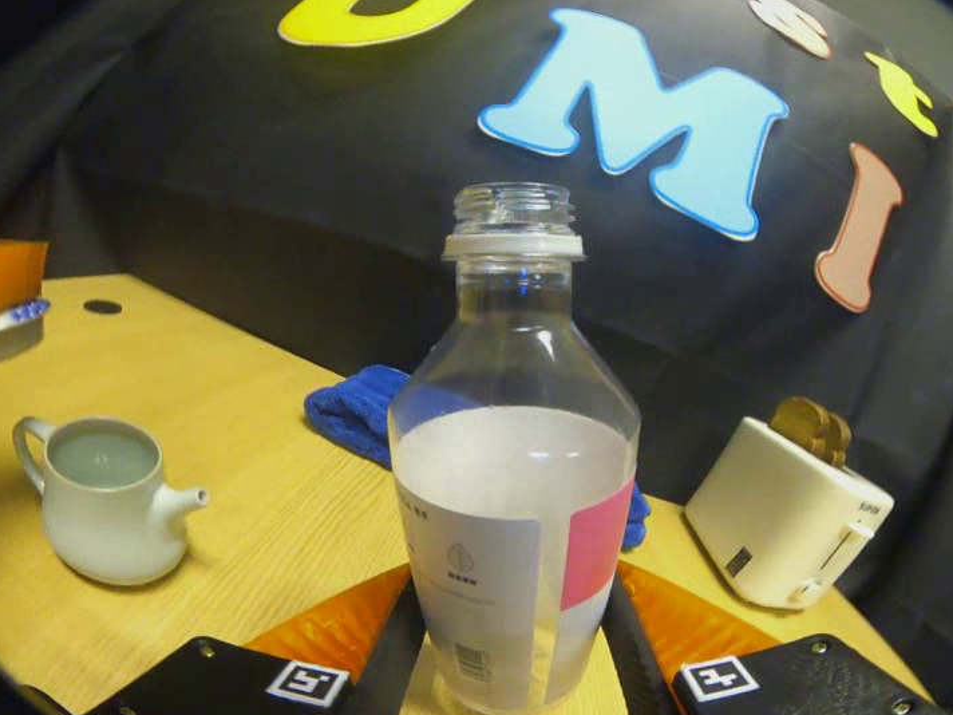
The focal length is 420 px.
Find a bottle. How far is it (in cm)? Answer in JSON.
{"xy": [514, 421], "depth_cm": 7.7}
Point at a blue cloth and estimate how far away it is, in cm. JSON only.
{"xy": [341, 407], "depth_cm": 33.8}
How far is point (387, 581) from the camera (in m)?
0.115
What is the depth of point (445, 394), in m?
0.082
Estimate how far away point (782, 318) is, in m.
0.445
